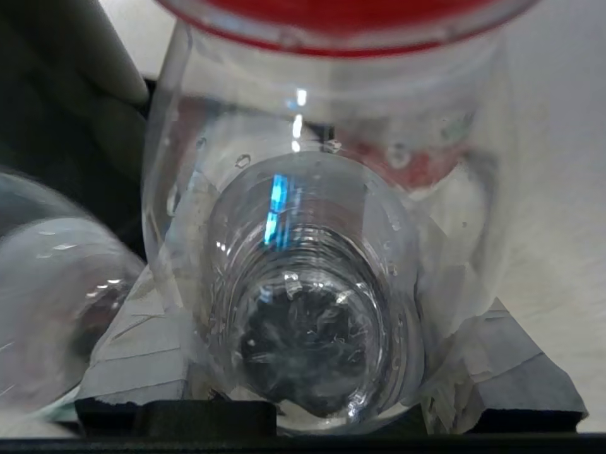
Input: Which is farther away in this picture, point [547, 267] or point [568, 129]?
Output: point [568, 129]
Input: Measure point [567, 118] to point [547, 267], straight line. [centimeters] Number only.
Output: 11
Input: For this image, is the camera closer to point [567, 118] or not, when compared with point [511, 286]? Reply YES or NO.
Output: NO
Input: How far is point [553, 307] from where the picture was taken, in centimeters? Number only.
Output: 24
